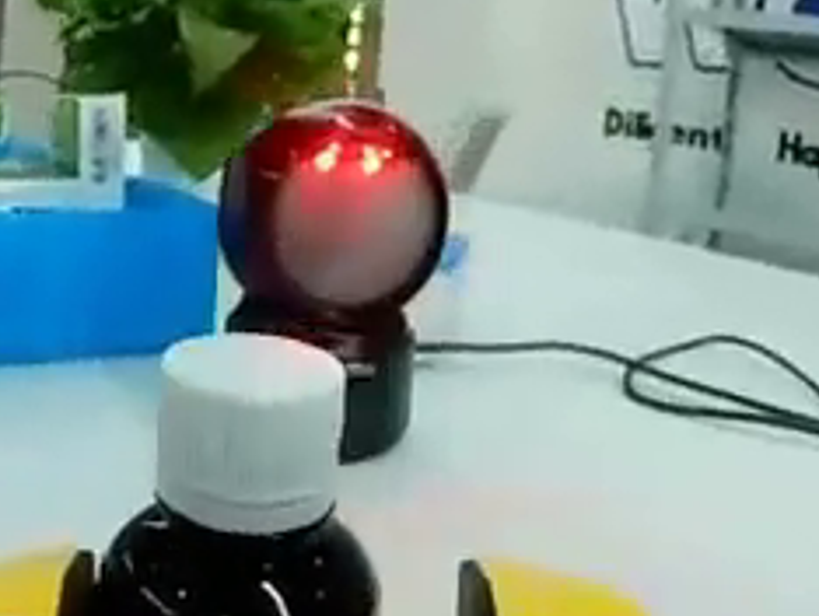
The white screw cap seen at 253,404 has a width of 26 millimetres.
The 3D distance between the white screw cap seen at 253,404 and the medicine bottle seen at 239,603 comes to 30 millimetres.
Of the pair the white screw cap seen at 253,404 and the green plant seen at 215,43, the one farther out is the green plant.
